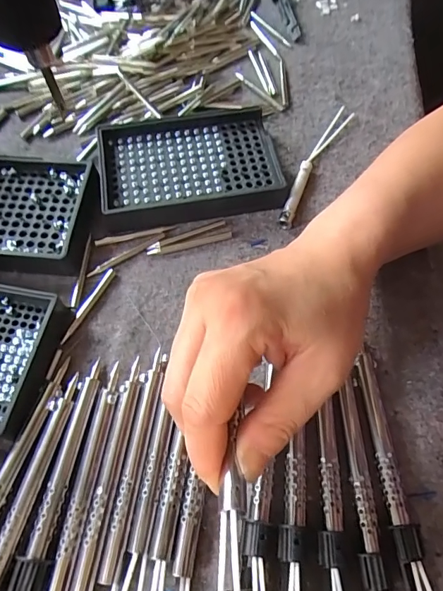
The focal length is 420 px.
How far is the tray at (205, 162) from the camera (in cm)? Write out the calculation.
Edge pixels: (99, 182), (278, 157)
Real size ≈ 14.5 cm
Size in the image = √((278 - 99)² + (182 - 157)²) = 181 px
Distance from the camera = focal length · real size / size in the image = 420 · 14.5 / 181 = 33.6 cm
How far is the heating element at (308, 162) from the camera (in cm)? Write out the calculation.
Edge pixels: (345, 107), (279, 223)
Real size ≈ 11.0 cm
Size in the image = √((345 - 279)² + (223 - 107)²) = 133 px
Distance from the camera = focal length · real size / size in the image = 420 · 11.0 / 133 = 34.7 cm
